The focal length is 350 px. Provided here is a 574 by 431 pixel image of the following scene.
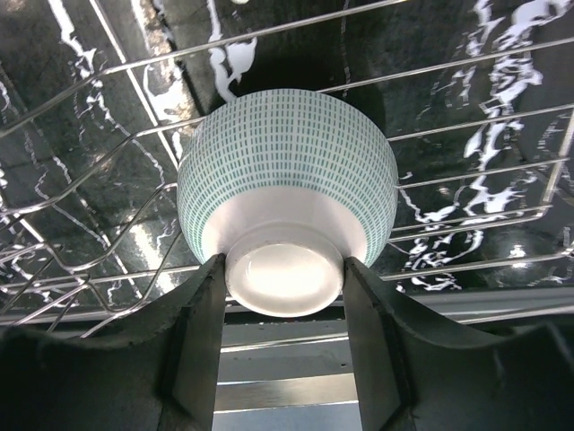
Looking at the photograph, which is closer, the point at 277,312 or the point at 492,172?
the point at 277,312

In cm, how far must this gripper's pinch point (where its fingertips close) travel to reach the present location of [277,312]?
2.1

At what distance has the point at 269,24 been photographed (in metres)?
0.160

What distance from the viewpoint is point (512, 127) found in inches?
7.64

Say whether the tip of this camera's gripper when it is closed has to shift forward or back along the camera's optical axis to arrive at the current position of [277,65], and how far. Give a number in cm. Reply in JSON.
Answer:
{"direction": "forward", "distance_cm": 2.3}

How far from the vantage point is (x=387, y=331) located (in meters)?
0.088

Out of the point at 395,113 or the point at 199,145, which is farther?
the point at 395,113

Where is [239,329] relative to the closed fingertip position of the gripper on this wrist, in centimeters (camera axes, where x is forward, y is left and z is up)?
(18.5, 4.7, -8.5)

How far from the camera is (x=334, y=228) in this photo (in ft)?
0.448

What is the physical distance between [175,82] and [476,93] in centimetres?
15.6

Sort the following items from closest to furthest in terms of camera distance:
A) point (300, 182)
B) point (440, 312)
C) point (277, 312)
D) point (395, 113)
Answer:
point (300, 182) < point (277, 312) < point (395, 113) < point (440, 312)

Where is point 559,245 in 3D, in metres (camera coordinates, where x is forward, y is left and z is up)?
(0.258, -0.200, -0.019)

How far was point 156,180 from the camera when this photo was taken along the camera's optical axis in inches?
8.66

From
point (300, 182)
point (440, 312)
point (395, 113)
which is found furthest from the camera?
point (440, 312)

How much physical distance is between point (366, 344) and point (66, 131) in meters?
0.195

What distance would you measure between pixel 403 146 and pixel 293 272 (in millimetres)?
109

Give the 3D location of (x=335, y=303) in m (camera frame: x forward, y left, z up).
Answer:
(0.310, -0.040, -0.074)

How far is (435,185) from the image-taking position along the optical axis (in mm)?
221

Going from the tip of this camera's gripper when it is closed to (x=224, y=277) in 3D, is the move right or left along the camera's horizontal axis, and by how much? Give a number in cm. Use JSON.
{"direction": "left", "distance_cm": 2.4}

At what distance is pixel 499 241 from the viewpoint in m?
0.255

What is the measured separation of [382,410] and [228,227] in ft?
0.267

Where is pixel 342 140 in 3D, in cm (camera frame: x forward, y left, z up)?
(14.0, -2.1, 3.1)

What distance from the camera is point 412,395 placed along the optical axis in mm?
71

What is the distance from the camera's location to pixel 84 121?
193 mm

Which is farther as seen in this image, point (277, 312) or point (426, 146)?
point (426, 146)

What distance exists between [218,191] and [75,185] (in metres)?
0.133

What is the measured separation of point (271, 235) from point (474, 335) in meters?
0.075
